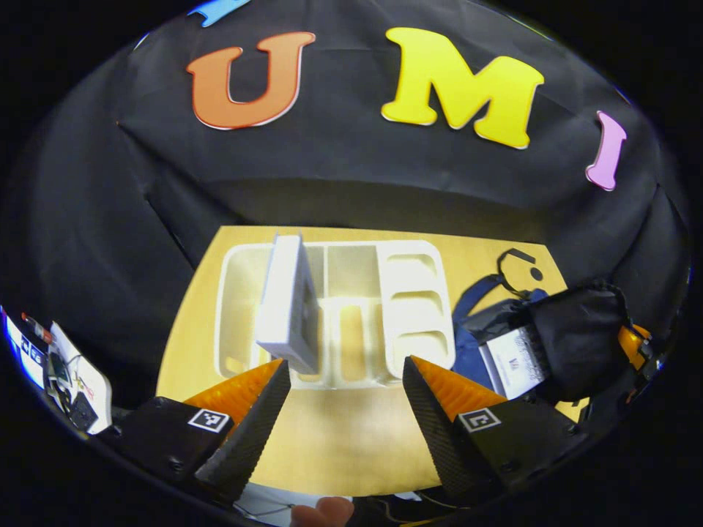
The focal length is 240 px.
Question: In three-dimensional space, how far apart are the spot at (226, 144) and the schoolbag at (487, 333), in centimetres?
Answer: 71.9 cm

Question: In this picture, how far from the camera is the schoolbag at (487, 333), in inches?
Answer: 15.7 in

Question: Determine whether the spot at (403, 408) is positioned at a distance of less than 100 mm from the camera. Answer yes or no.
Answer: no

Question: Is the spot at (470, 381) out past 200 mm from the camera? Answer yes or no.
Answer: no

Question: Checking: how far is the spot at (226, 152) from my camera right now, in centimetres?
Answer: 41.1 cm

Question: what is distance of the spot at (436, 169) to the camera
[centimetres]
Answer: 44.3 cm

